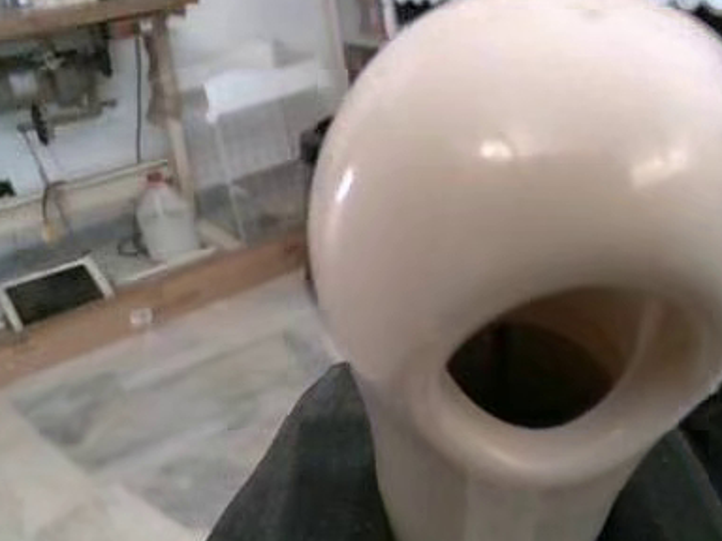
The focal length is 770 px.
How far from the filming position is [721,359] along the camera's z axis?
0.192 feet

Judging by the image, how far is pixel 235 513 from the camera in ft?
0.216

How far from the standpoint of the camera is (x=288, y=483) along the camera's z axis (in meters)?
0.065

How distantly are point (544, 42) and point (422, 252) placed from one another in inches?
0.69

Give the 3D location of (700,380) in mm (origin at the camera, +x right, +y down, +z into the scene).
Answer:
(27, 9, 58)

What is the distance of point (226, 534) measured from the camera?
0.207 feet

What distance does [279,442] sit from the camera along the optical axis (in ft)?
0.244

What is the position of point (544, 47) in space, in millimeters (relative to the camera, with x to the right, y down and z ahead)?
(13, -16, 56)

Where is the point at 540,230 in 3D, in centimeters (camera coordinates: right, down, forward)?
(1.3, -0.3, 5.4)

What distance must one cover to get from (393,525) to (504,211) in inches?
1.17

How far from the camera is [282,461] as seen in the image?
6.8 centimetres

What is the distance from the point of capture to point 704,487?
0.211 feet

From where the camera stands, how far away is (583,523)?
6.0 centimetres

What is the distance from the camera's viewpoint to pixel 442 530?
2.39 inches
